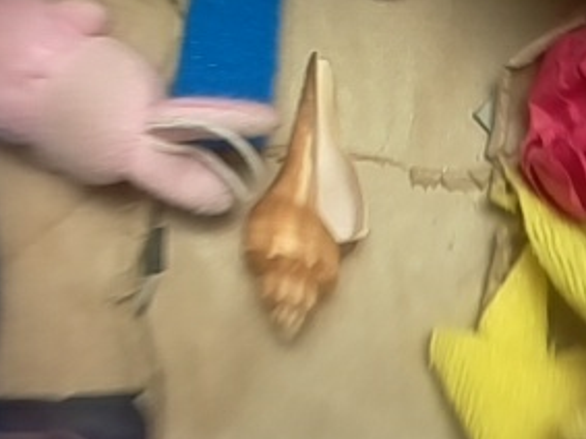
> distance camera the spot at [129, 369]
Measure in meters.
About 0.205 meters.
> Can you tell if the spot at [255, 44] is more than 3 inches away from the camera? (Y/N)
Y
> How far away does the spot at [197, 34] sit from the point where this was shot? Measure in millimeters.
That's 201 millimeters.
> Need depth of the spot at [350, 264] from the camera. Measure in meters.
Estimated at 0.216 meters.
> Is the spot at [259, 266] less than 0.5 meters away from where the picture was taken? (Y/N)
Y
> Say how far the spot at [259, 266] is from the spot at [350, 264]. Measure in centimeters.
Close to 3.6 centimeters.
